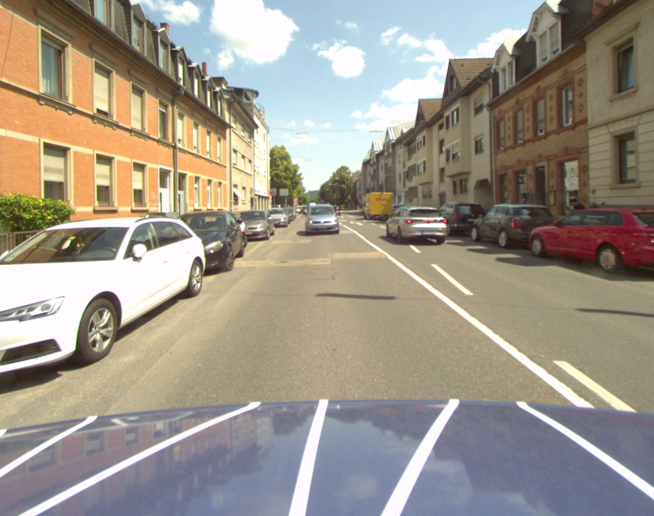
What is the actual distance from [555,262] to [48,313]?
1205 centimetres

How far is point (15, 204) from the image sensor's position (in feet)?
28.6

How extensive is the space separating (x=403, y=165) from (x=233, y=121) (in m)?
30.6

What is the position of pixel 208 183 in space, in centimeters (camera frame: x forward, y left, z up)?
(2464, 773, 485)

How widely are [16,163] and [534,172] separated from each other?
69.4ft

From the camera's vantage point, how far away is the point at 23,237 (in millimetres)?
8698

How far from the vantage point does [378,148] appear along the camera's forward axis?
70515mm

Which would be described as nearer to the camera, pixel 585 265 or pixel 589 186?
pixel 585 265

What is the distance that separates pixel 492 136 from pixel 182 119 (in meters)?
19.0

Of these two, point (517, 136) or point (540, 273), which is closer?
point (540, 273)

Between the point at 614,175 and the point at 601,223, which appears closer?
the point at 601,223

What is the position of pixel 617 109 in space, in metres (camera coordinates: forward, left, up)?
(13.36, -10.43, 5.35)

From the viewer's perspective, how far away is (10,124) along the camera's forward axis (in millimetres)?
9614

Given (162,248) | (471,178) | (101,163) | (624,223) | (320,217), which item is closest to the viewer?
(162,248)

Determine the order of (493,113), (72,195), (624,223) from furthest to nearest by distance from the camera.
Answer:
(493,113) → (72,195) → (624,223)

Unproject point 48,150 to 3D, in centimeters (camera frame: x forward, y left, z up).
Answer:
(1097, 822, 319)

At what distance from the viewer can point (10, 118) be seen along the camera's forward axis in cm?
961

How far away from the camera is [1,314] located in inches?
137

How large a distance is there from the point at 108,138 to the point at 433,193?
32.5 meters

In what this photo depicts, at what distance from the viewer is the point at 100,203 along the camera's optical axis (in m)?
14.3

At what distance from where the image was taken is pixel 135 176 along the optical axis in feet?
52.4

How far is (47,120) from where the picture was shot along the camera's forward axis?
35.6ft

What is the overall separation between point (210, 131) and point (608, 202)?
866 inches
